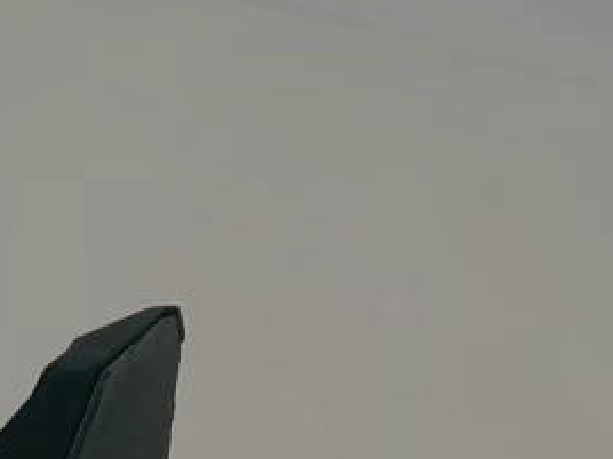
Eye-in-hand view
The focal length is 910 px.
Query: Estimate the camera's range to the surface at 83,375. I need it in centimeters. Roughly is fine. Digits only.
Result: 10
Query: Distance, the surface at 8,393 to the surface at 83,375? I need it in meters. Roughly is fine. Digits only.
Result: 0.13
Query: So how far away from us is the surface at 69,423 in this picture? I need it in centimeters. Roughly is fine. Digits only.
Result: 9
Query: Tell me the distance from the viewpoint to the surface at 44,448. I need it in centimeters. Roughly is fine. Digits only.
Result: 9
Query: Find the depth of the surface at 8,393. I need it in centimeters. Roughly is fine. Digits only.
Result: 22
